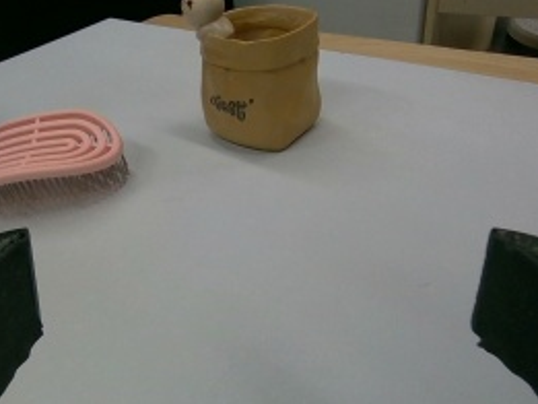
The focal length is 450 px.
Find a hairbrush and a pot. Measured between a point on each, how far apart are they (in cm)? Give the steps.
Hairbrush: at (40, 153), depth ≈ 29.8 cm
Pot: at (262, 75), depth ≈ 27.3 cm
Difference in the image plane ≈ 15.2 cm
Depth difference = 29.8 − 27.3 = 2.5 cm
Straight-line distance = √(difference in the image plane² + depth difference²) = √(15.2² + 2.5²) = 15.4 cm
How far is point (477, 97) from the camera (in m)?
0.323
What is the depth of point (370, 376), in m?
0.171
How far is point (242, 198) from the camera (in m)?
0.272
